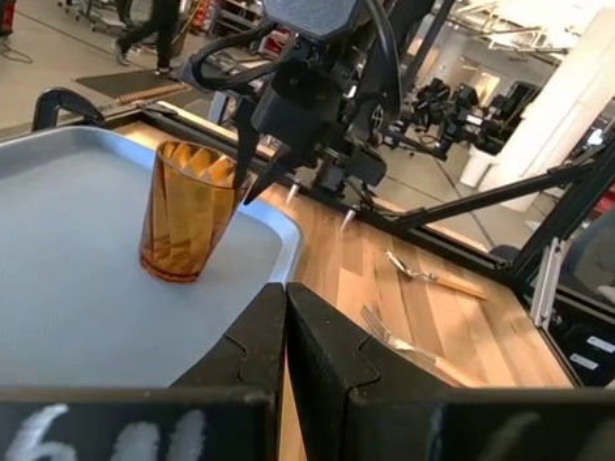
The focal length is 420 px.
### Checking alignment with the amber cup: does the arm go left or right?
left

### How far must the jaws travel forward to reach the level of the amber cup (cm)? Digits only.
24

